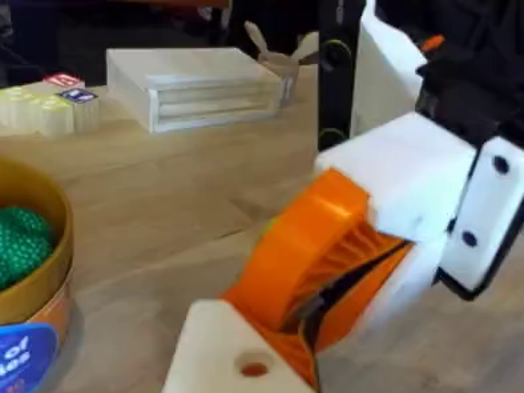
1. Need to know how long the light wooden box near column 184, row 87 is before moving on. Use mm. Answer in JSON.
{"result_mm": 213}
